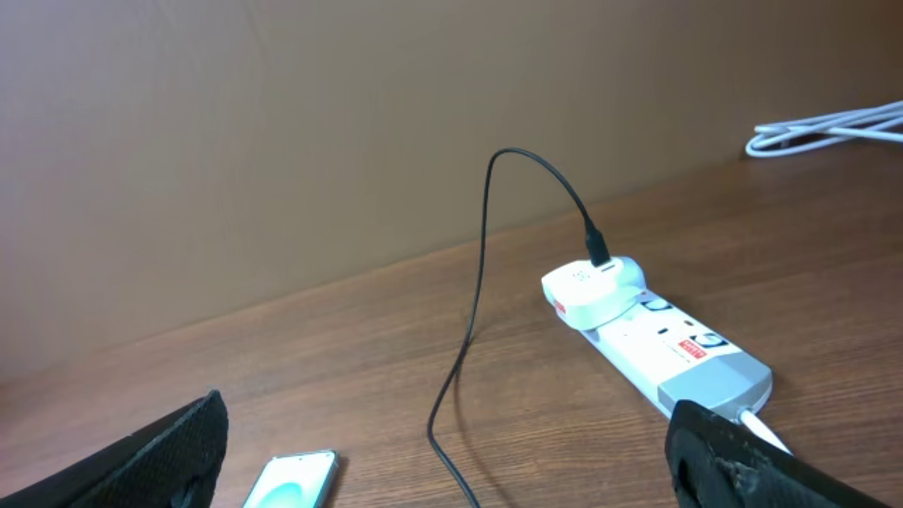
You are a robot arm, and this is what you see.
Shift needed to aim at the phone, excluding any forward motion in centimeters? Round it.
Answer:
left 12, down 23
Report the distance the phone lies ahead of the fingertips along the gripper's heading. Report lengths in centimeters. Round it. Number only.
Answer:
17
